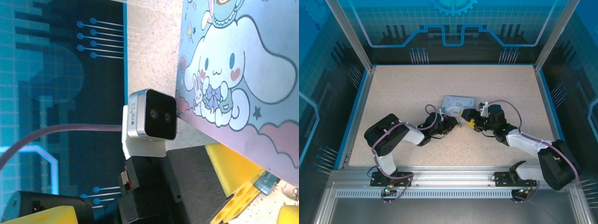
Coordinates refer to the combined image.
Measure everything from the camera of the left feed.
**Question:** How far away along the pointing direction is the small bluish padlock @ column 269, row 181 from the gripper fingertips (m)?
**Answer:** 0.045

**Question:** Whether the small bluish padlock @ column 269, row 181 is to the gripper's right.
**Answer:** yes

